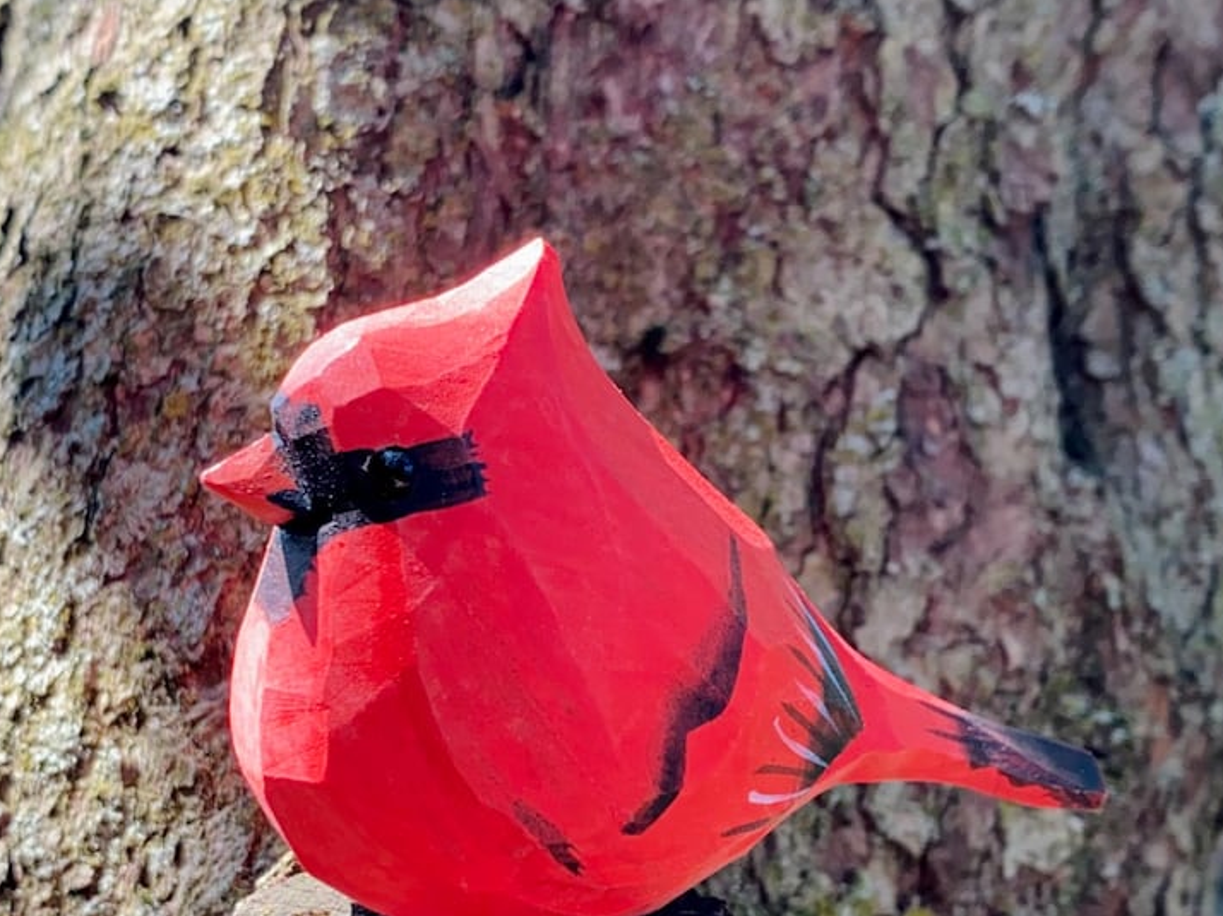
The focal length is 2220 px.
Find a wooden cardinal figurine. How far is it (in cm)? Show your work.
Location: (540, 639)
Edge pixels: (225, 461), (1095, 803)
Apparent size = sqrt((1095 - 225)^2 + (803 - 461)^2) = 935 px
Actual size: about 10.6 cm
Depth = focal length * actual size / apparent size = 2220 * 10.6 / 935 = 25.2 cm
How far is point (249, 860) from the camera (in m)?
0.309
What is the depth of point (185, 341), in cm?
32.5
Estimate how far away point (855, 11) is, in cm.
34.6
